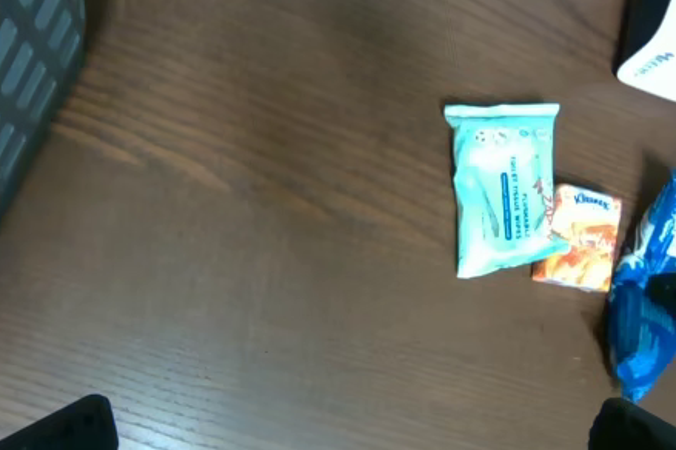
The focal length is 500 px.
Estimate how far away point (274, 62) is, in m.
0.362
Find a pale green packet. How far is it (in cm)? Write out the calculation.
Location: (502, 141)
Endpoints: (500, 106), (513, 266)
Apparent size = √((513 − 500)² + (266 − 106)²) = 161 px
Physical size ≈ 12.2 cm
Depth = focal length × physical size / apparent size = 500 × 12.2 / 161 = 37.9 cm
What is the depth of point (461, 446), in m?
0.372
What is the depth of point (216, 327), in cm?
34.0
